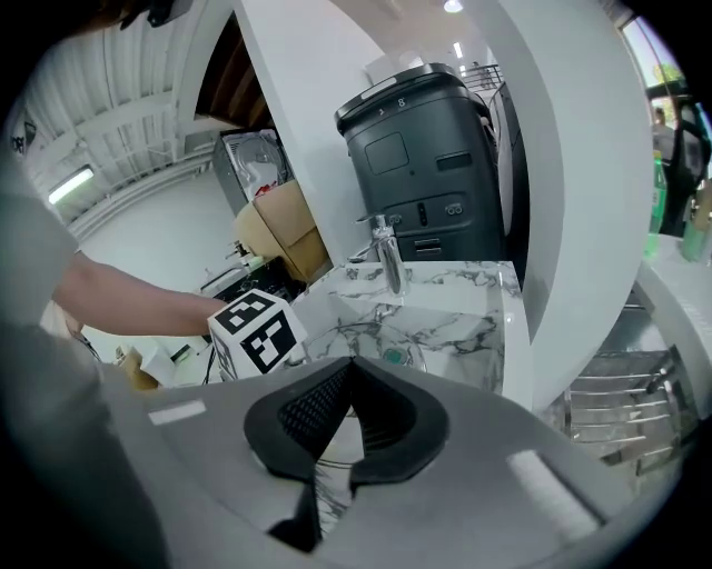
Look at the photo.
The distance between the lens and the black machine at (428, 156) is 461 mm.
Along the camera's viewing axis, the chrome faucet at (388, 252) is 313 mm out.
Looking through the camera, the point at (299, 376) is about 78 mm away.
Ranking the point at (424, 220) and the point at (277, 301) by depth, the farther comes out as the point at (424, 220).
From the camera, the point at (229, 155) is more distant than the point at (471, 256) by 476 mm.
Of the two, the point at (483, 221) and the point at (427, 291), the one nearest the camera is the point at (427, 291).
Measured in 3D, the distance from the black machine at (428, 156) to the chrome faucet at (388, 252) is 430 mm.
